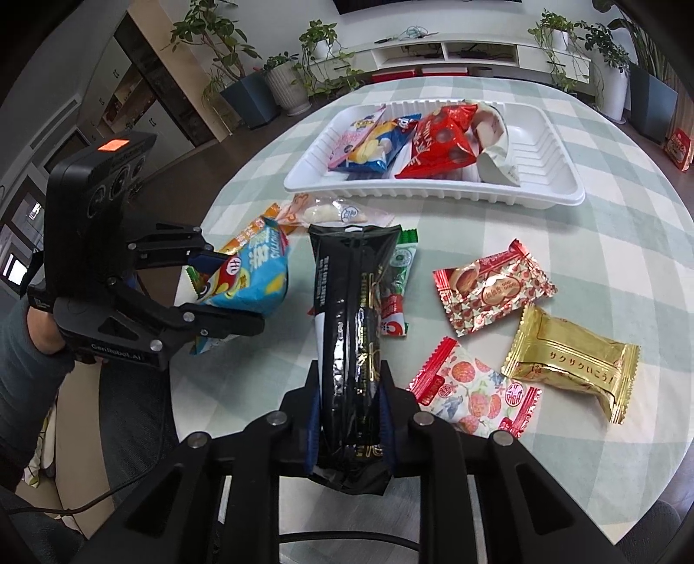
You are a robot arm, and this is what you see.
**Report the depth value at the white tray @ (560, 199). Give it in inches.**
5.1 in

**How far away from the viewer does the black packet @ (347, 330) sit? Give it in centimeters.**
10.0 cm

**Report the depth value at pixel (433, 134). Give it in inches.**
7.1 in

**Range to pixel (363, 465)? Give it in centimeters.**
8.2 cm

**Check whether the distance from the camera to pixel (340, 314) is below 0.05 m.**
No

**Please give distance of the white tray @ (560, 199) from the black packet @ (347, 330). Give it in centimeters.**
17.0 cm

